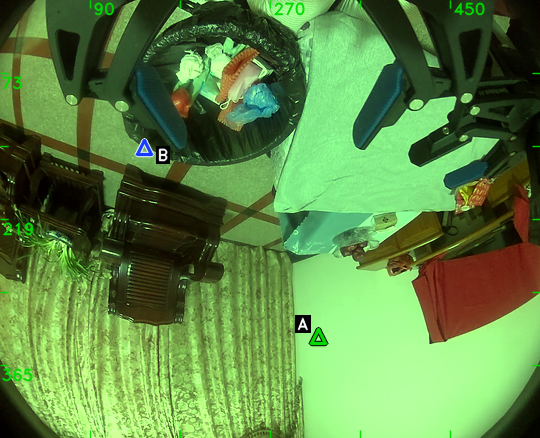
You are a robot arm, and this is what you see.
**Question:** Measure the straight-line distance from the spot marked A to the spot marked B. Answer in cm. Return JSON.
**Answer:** {"value_cm": 260.2}

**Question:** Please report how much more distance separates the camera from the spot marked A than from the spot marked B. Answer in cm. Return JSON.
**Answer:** {"value_cm": 112.0}

